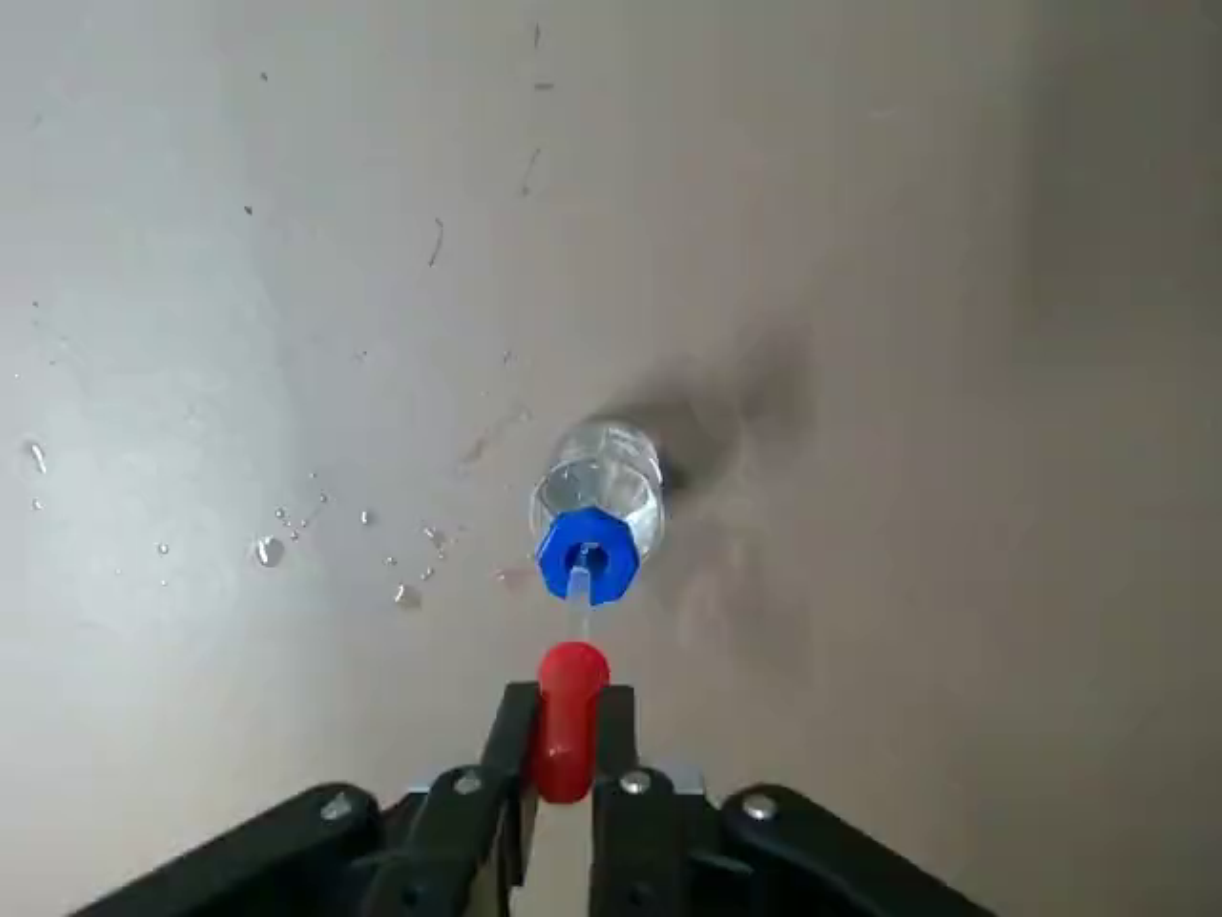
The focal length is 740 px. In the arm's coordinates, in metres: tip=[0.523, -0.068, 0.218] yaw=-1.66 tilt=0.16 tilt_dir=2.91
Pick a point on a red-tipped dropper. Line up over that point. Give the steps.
Red-tipped dropper: at (568, 719)
Spot straight below the gripper: (597, 531)
Offset right in the picture ≈ 0.000 m
Offset up in the picture ≈ 0.010 m, ignoring height (the point only appears below the landing spot because of the viewpoint)
Picture right, in the arm's axes = (cos(yaw), sin(yaw)) = (cos(-1.66), sin(-1.66)) = (-0.089, -0.996)
Picture up, in the arm's axes = (-sin(yaw), cos(yaw)) = (0.996, -0.089)
Move = offset right × picture right + offset up × picture up = 0.000 × (-0.089, -0.996) + 0.010 × (0.996, -0.089) = (0.010, -0.001) m
New position = tip + move = (0.523, -0.068) + (0.010, -0.001) = (0.533, -0.069) m
Distance to move = √(0.010² + (-0.001)²) = 0.010 m
Lined up before moving (within 0.02 m)? 0.010 < 0.02, so yes
